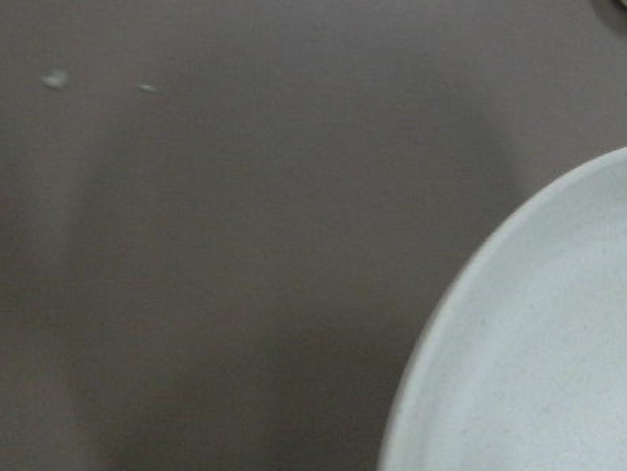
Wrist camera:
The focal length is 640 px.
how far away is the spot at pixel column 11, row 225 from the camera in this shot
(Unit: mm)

Judging by eye, the spot at pixel column 11, row 225 is 200 millimeters from the camera.

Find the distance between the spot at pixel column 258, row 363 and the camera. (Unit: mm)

In camera coordinates, the spot at pixel column 258, row 363 has a depth of 234 millimeters.

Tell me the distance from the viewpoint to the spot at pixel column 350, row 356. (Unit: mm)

Judging by eye, the spot at pixel column 350, row 356 is 250 millimeters from the camera.

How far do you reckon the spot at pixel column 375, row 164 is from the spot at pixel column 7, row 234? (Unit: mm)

The spot at pixel column 375, row 164 and the spot at pixel column 7, row 234 are 134 millimeters apart.

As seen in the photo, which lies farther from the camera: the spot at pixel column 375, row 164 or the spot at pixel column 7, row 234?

Given the spot at pixel column 375, row 164 and the spot at pixel column 7, row 234, the farther one from the lens is the spot at pixel column 375, row 164.

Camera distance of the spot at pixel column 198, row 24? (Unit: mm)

Relative to the camera, the spot at pixel column 198, row 24 sits at a depth of 225 millimeters.

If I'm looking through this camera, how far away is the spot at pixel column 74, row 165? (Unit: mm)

The distance from the camera to the spot at pixel column 74, row 165 comes out to 208 millimeters.

